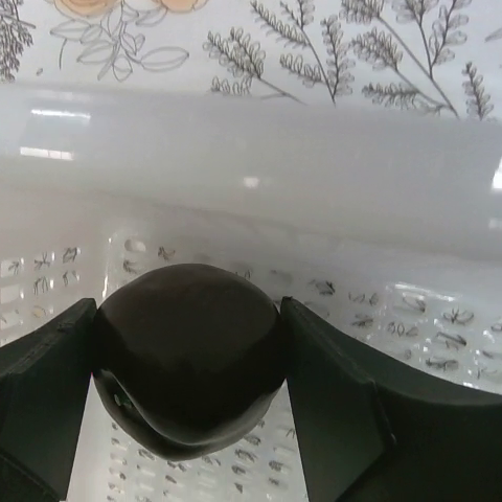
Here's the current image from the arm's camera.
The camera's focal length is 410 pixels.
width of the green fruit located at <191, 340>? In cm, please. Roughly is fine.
6 cm.
